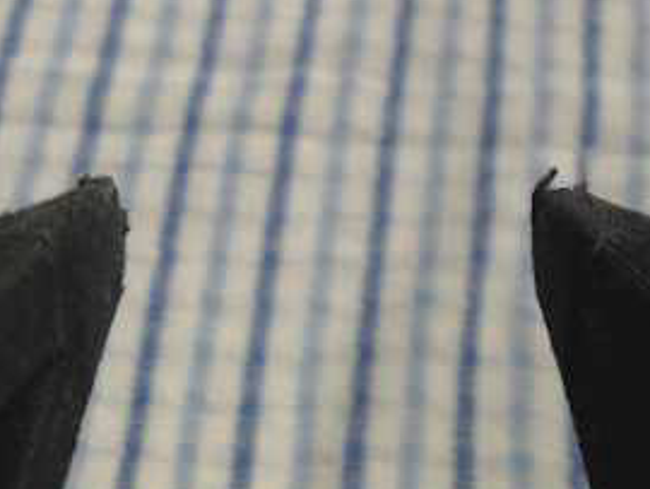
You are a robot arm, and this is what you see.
Find the depth of the spot at (227,280). (Unit: cm) Just the number.
Answer:
36.6
dist the spot at (403,54) to the spot at (436,466)? (Unit: cm) Just the number.
Answer:
11.2
Estimate the camera's range to the towel near (273,56). (Unit: cm) Just the number.
Answer:
39.6
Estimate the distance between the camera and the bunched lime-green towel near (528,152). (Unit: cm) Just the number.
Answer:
Can't see any bunched lime-green towel.
